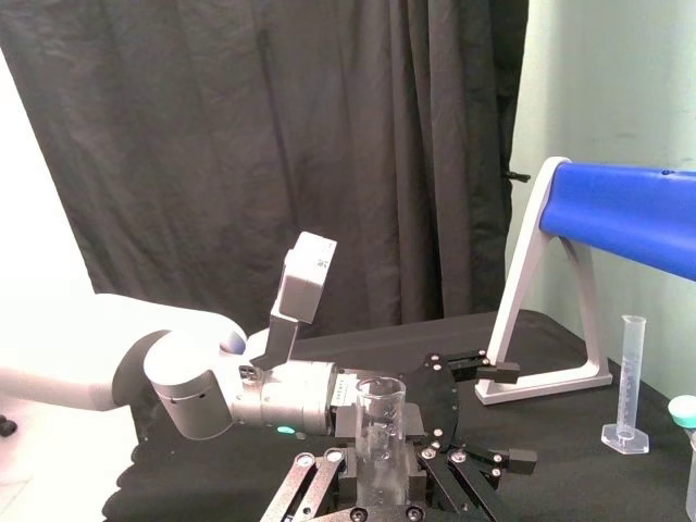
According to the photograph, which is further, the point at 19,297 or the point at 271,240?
the point at 271,240

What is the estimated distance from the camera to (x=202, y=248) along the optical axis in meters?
1.22

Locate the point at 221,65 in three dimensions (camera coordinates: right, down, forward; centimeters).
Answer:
(-32.7, -50.5, 106.1)

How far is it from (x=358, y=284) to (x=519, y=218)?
1.620ft

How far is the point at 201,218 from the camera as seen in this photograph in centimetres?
118.8

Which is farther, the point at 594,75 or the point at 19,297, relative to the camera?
the point at 594,75

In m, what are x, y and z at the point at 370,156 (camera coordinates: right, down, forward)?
(0.044, -0.275, 1.051)

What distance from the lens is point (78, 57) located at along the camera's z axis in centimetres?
108.6

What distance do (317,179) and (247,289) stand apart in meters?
0.38

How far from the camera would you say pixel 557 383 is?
506 mm

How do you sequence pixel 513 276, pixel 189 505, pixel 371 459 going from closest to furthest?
pixel 371 459 → pixel 189 505 → pixel 513 276

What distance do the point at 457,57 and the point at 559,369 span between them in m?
0.56

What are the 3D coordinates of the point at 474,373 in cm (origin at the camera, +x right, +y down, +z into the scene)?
(10.2, 8.8, 35.6)

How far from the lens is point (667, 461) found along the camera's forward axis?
1.294 feet

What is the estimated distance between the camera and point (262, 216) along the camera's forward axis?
1172 millimetres

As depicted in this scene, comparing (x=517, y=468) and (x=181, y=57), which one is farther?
(x=181, y=57)

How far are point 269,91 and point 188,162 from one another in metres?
0.29

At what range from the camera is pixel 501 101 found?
97.1 centimetres

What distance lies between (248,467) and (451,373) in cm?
24.8

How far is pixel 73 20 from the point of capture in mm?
1065

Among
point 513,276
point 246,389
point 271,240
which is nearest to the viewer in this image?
point 246,389

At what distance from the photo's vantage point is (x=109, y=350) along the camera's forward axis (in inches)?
14.00

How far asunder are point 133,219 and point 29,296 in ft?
2.89
